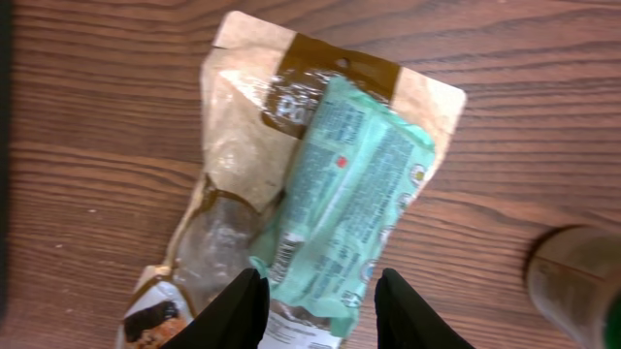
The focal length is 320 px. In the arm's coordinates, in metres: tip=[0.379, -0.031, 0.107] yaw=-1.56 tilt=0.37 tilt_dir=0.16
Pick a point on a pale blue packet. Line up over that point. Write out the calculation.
Pale blue packet: pixel (365, 154)
Where the gripper would land: (316, 234)
Error right in the picture ≈ 0.023 m
Error up in the picture ≈ 0.039 m
Picture right, in the arm's axes = (cos(yaw), sin(yaw)) = (cos(-1.56), sin(-1.56)) = (0.011, -1.000)
Picture up, in the arm's axes = (-sin(yaw), cos(yaw)) = (1.000, 0.011)
Move = error right · picture right + error up · picture up = 0.023 · (0.011, -1.000) + 0.039 · (1.000, 0.011) = (0.039, -0.023) m
Target = tip + move = (0.379, -0.031) + (0.039, -0.023) = (0.418, -0.054) m
Length of the move = √(0.039² + (-0.023)²) = 0.045 m
Lined up before the move (within 0.02 m)? 0.045 ≥ 0.02, so no
